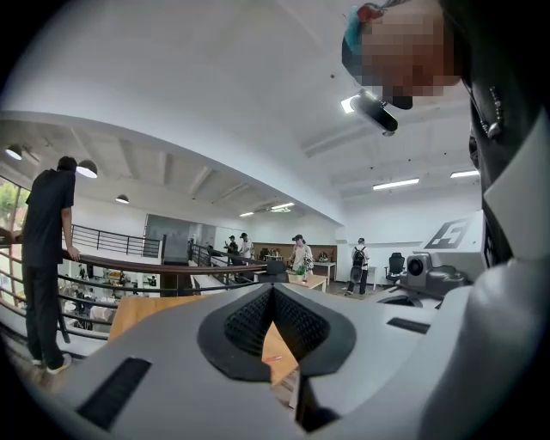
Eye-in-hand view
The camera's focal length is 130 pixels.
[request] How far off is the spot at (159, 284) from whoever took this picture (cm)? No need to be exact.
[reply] 286
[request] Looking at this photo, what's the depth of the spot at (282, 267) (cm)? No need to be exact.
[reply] 169
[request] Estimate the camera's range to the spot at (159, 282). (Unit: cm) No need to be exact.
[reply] 292
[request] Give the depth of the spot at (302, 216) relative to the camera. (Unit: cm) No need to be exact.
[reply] 548
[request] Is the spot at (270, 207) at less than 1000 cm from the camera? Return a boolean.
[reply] true
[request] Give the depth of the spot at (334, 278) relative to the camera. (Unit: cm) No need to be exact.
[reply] 424
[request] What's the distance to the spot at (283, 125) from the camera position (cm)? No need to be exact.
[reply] 223
